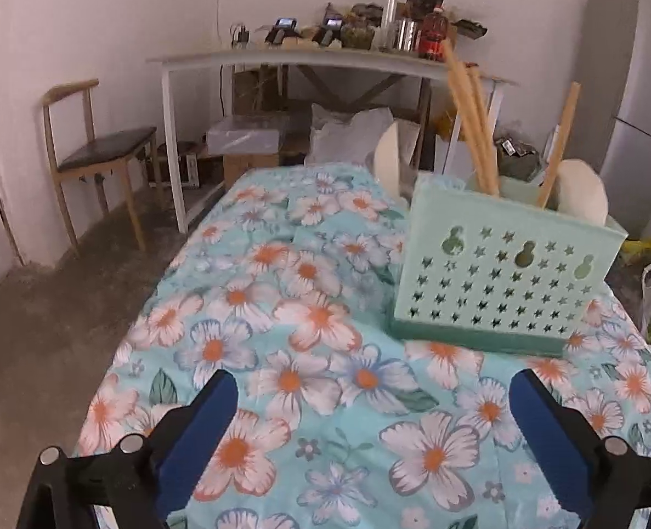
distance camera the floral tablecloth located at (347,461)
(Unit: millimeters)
About 190 mm.
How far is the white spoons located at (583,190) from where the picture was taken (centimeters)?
That's 19.6 cm.
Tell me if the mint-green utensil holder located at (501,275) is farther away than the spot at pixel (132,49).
Nope
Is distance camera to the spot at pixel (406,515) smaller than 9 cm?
Nope
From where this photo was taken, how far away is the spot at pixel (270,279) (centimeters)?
Approximately 31.2 cm.
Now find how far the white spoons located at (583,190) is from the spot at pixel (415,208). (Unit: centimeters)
The distance is about 13.6 cm.
